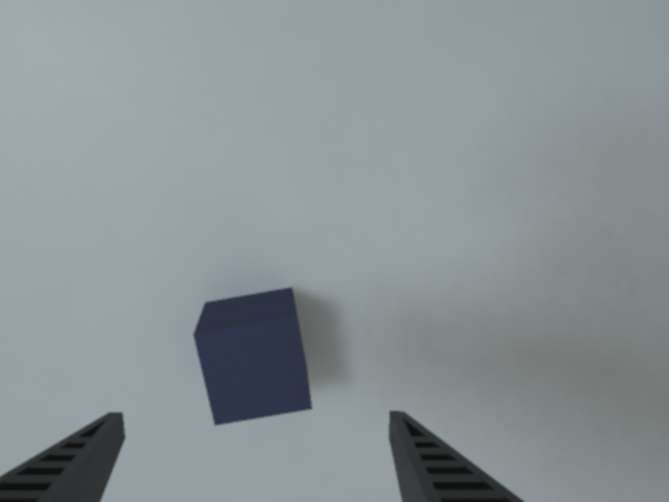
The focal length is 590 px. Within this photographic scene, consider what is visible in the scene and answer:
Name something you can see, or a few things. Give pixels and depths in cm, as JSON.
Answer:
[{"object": "block", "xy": [253, 357], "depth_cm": 24.5}]

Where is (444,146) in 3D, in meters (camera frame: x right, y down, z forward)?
(0.049, -0.047, 0.277)

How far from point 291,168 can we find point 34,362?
0.16m

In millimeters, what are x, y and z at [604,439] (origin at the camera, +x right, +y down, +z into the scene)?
(141, 100, 321)

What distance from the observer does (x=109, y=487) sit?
0.30m

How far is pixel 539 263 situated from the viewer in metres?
0.29

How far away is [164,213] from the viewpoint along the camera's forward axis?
0.27 meters

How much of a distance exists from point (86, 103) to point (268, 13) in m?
0.09

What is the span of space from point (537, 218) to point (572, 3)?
0.307 ft

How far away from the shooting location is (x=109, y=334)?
0.923 ft

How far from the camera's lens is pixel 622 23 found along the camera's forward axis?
0.27m

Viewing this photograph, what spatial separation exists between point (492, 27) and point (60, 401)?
0.27m

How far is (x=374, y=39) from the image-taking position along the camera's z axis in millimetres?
263

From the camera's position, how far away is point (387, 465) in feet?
1.03

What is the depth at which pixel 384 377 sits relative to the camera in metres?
0.30
